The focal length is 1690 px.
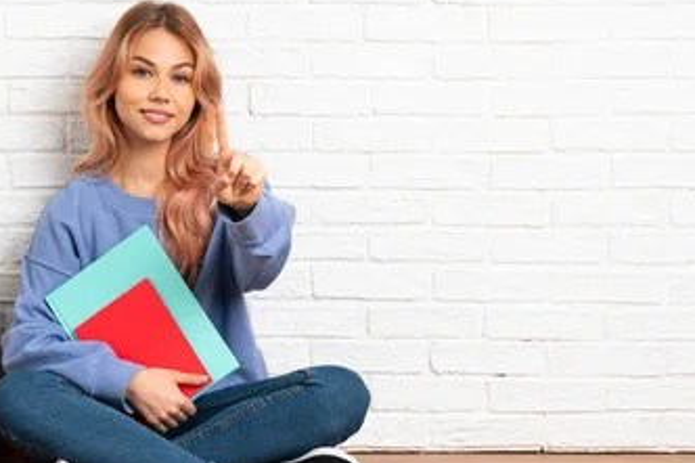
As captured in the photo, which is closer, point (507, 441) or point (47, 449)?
point (47, 449)

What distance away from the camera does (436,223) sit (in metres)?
3.62

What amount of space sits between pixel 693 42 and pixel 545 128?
362 millimetres

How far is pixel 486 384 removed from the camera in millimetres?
3642

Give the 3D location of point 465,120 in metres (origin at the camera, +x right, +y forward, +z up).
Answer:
(0.25, 3.61, 0.24)

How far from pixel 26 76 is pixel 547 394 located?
51.4 inches

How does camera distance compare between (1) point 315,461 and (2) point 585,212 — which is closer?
(1) point 315,461

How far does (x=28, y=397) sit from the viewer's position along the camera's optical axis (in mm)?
3083

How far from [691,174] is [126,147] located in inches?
47.3

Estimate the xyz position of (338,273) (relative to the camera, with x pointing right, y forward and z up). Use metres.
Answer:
(-0.02, 3.61, -0.09)

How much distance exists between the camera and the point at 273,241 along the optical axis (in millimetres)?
3206

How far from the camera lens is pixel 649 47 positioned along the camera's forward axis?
3.61m

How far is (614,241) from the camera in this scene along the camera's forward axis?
11.9 ft

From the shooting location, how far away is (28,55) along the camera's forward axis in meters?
3.58

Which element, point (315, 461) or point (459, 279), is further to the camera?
point (459, 279)

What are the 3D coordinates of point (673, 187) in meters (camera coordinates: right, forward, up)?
(0.69, 3.63, 0.09)

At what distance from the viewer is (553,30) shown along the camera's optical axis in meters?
3.60

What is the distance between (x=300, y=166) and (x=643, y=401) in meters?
0.90

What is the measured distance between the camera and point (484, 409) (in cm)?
365

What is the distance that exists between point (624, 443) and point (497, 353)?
13.5 inches

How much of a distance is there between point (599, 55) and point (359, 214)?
61 centimetres
